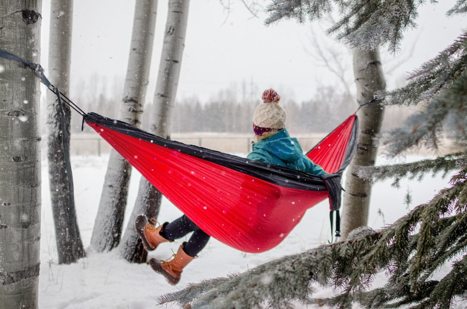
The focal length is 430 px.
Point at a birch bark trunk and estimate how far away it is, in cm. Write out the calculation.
Location: (366, 138)
Opposite edges: (346, 237), (372, 50)
Size in the image = √((372 − 346)² + (237 − 50)²) = 189 px
True size ≈ 147.2 cm
Depth = focal length × true size ÷ size in the image = 430 × 147.2 ÷ 189 = 334.9 cm
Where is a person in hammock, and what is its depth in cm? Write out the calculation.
Location: (262, 151)
Opposite edges: (151, 268), (286, 115)
Size in the image = √((286 − 151)² + (268 − 115)²) = 204 px
True size ≈ 122.8 cm
Depth = focal length × true size ÷ size in the image = 430 × 122.8 ÷ 204 = 258.8 cm
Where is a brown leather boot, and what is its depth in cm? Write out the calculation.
Location: (172, 266)
Opposite edges: (158, 273), (191, 256)
Size in the image = √((191 − 158)² + (273 − 256)²) = 37 px
True size ≈ 23.5 cm
Depth = focal length × true size ÷ size in the image = 430 × 23.5 ÷ 37 = 273.1 cm
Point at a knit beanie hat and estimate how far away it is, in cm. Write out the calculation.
Location: (269, 114)
Opposite edges: (261, 135), (273, 90)
Size in the image = √((273 − 261)² + (135 − 90)²) = 47 px
True size ≈ 27.9 cm
Depth = focal length × true size ÷ size in the image = 430 × 27.9 ÷ 47 = 255.3 cm
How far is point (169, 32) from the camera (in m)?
3.375
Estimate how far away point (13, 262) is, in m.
2.106
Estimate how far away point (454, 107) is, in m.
1.328
